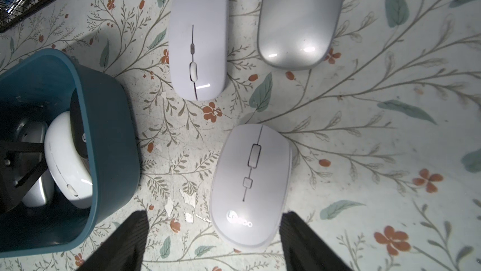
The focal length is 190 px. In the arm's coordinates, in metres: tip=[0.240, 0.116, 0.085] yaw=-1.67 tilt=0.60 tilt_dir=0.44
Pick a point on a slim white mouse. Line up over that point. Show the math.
Slim white mouse: at (252, 174)
Spot straight below the gripper: (240, 188)
Error right in the image ≈ 0.009 m
Error up in the image ≈ 0.010 m
Image right, in the arm's axes = (cos(yaw), sin(yaw)) = (cos(-1.67), sin(-1.67)) = (-0.099, -0.995)
Image up, in the arm's axes = (-sin(yaw), cos(yaw)) = (0.995, -0.099)
Move = error right × image right + error up × image up = 0.009 × (-0.099, -0.995) + 0.010 × (0.995, -0.099) = (0.009, -0.010) m
Goal = tip + move = (0.240, 0.116) + (0.009, -0.010) = (0.249, 0.106) m
Length of the move = √(0.009² + (-0.010)²) = 0.013 m
Lined up already (within 0.02 m)? 0.013 < 0.02, so yes
